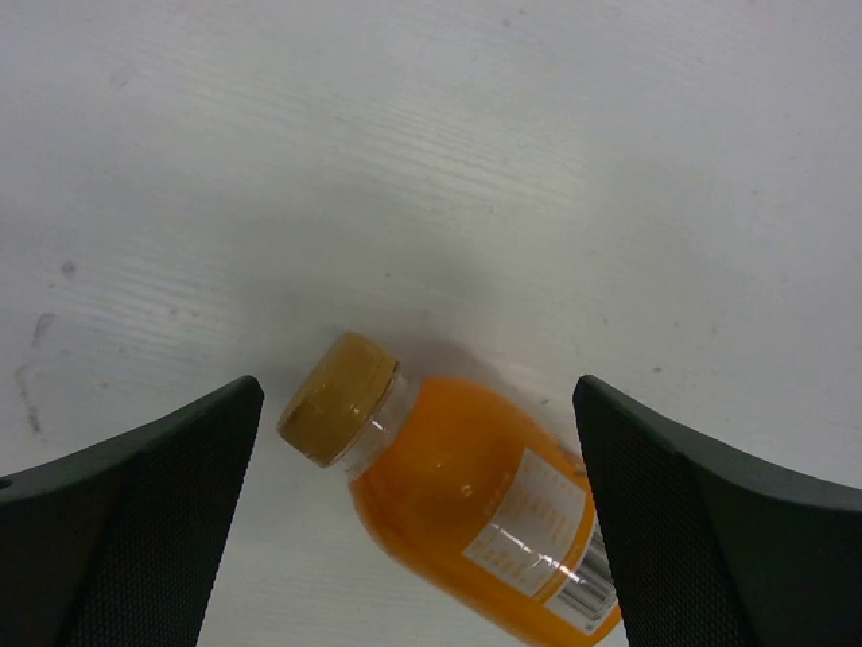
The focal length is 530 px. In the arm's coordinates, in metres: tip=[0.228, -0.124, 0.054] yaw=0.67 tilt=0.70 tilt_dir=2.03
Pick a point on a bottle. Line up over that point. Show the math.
Bottle: at (465, 491)
Where the gripper would land: (406, 403)
Offset right in the image ≈ 0.015 m
Offset up in the image ≈ -0.022 m
Image right, in the arm's axes = (cos(yaw), sin(yaw)) = (cos(0.67), sin(0.67)) = (0.784, 0.621)
Image up, in the arm's axes = (-sin(yaw), cos(yaw)) = (-0.621, 0.784)
Move = offset right * image right + offset up * image up = 0.015 * (0.784, 0.621) + (-0.022) * (-0.621, 0.784) = (0.025, -0.008) m
Target = tip + move = (0.228, -0.124) + (0.025, -0.008) = (0.253, -0.132) m
Length of the move = sqrt(0.025^2 + (-0.008)^2) = 0.026 m
Lined up before moving (within 0.02 m)? 0.026 >= 0.02, so no
